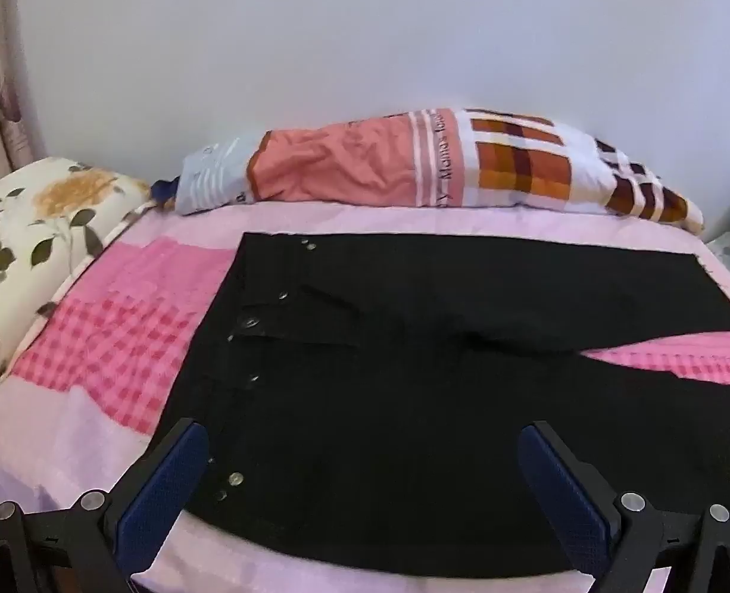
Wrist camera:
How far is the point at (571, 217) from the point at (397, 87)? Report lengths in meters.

approximately 0.372 m

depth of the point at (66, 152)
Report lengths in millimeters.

approximately 623 mm

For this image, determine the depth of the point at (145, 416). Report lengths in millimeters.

approximately 270 mm

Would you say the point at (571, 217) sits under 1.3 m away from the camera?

yep

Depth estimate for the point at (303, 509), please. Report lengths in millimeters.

approximately 209 mm

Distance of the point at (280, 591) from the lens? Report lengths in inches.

approximately 6.8 in

